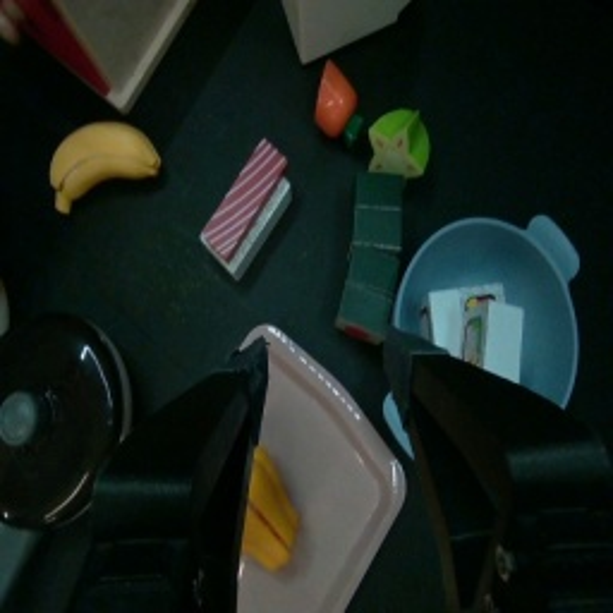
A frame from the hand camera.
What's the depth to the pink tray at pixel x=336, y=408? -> 28.7 centimeters
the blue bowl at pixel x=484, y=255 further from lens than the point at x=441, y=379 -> yes
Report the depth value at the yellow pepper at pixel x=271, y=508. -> 25.4 centimeters
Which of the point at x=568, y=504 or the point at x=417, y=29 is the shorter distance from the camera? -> the point at x=568, y=504
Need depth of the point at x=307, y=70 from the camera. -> 34.7 centimeters
